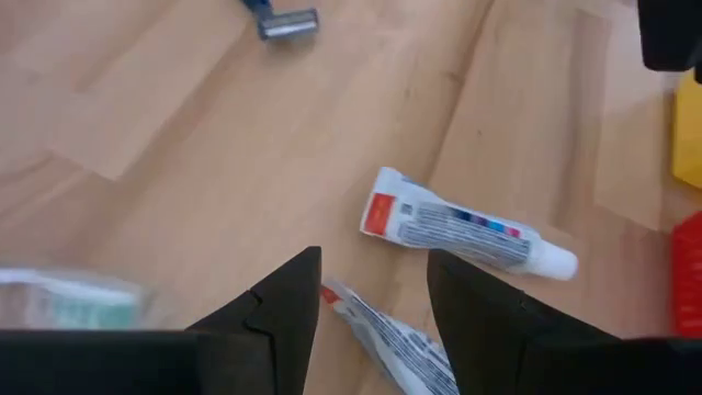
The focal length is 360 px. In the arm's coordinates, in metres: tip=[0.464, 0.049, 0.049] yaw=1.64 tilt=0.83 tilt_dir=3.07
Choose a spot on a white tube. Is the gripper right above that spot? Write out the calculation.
White tube: pixel (410, 217)
Spot straight below the gripper: (353, 297)
Offset right in the picture: about 0.024 m
Offset up in the picture: about 0.032 m
Picture right, in the arm's axes = (cos(yaw), sin(yaw)) = (cos(1.64), sin(1.64)) = (-0.069, 0.998)
Picture up, in the arm's axes = (-sin(yaw), cos(yaw)) = (-0.998, -0.069)
Move = offset right * picture right + offset up * picture up = 0.024 * (-0.069, 0.998) + 0.032 * (-0.998, -0.069) = (-0.034, 0.022) m
Target = tip + move = (0.464, 0.049) + (-0.034, 0.022) = (0.430, 0.071) m
Distance to move = sqrt((-0.034)^2 + 0.022^2) = 0.040 m
Lined up (within 0.02 m)? 0.040 >= 0.02, so no
